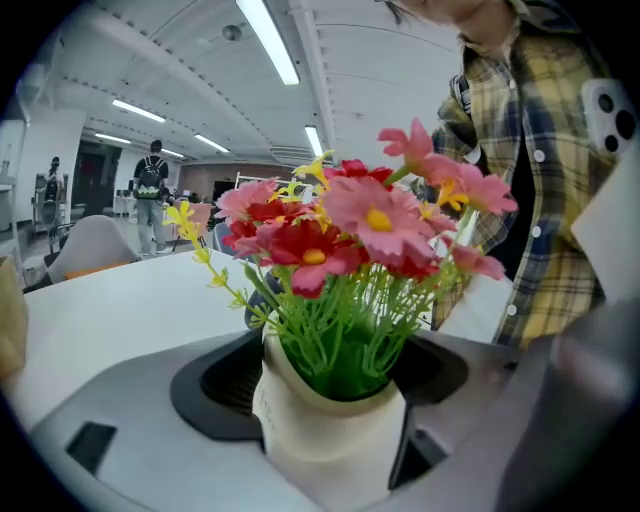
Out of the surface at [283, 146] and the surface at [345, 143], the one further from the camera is the surface at [283, 146].
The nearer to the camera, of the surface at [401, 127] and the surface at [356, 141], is the surface at [401, 127].
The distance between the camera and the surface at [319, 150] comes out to 2.97 m.
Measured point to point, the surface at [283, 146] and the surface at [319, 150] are 1.48 m apart.
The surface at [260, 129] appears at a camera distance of 2.91 m.
